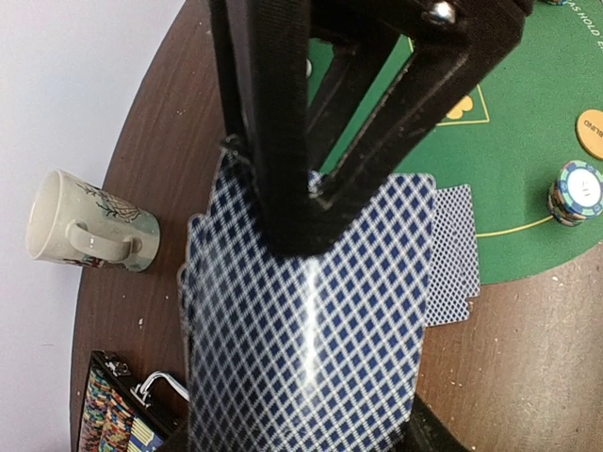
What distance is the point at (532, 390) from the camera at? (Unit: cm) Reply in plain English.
Along the camera's viewing axis, the point at (532, 390) is 17.6 centimeters out.
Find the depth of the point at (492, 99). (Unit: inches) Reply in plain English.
The distance between the lens and the point at (492, 99) is 9.2 inches.
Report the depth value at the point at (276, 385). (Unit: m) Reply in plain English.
The camera sees the point at (276, 385) at a depth of 0.065 meters.
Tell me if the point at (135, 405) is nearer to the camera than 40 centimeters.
yes
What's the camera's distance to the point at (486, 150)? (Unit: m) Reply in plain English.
The point at (486, 150) has a depth from the camera of 0.228 meters.
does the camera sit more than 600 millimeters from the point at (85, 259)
no
